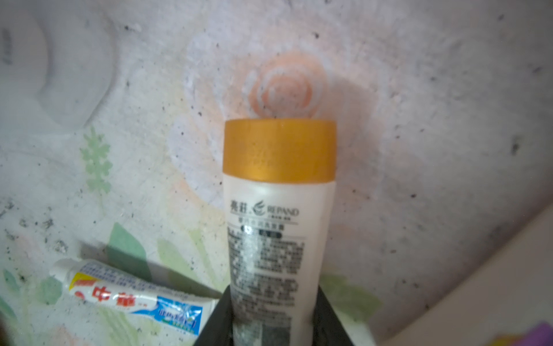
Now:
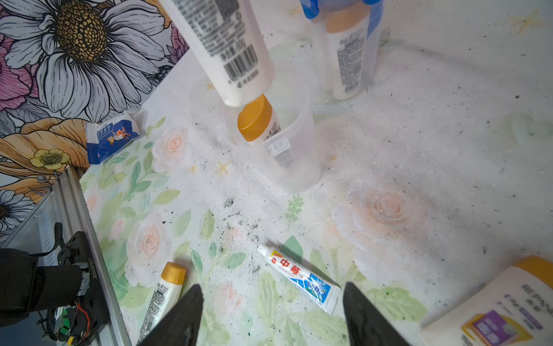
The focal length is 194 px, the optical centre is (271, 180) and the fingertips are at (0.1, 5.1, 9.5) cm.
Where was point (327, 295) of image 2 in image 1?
[200, 322]
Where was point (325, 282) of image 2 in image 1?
[190, 301]
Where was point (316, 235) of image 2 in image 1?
[155, 212]
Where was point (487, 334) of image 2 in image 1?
out of view
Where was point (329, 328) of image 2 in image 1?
out of view
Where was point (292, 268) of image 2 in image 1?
[119, 299]
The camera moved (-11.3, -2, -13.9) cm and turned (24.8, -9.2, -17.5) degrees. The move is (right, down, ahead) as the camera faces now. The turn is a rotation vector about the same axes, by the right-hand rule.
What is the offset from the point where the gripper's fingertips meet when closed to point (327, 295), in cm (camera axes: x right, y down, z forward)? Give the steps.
Match in image 1: (200, 322)
Lens distortion: small
With the camera's turn undone = (200, 322) rotated by (-24.8, 9.2, 17.5) degrees = (133, 453)
Parallax in x = 133 - 327 = -194 px
Pixels from centre = 133 - 271 = -138 px
Depth = (focal length * move right - pixels from centre * move ahead) / parallax = (194 * (-11.3) - (-138) * (-13.9)) / (-194) = (-2192.2 - 1918.2) / (-194) = -4110.4 / (-194) = 21.2 cm
Right of the camera ~ 6.1 cm
Down from the camera ~ 11.7 cm
Offset = (right, down, depth) - fingertips = (6.1, 11.7, 21.2) - (0.1, 5.1, 9.5) = (6.0, 6.6, 11.7) cm
Between the fingers? no
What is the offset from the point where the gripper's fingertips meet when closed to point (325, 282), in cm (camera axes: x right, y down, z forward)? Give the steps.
Match in image 1: (190, 301)
Lens distortion: small
With the camera's turn undone = (190, 301) rotated by (-24.8, 9.2, 17.5) degrees = (139, 406)
Parallax in x = 139 - 325 = -186 px
Pixels from centre = 139 - 271 = -132 px
Depth = (focal length * move right - pixels from centre * move ahead) / parallax = (194 * (-11.3) - (-132) * (-13.9)) / (-186) = (-2192.2 - 1834.8) / (-186) = -4027 / (-186) = 21.7 cm
Right of the camera ~ 6.1 cm
Down from the camera ~ 10.5 cm
Offset = (right, down, depth) - fingertips = (6.1, 10.5, 21.7) - (0.1, 5.1, 9.5) = (6.0, 5.4, 12.2) cm
Between the fingers? no
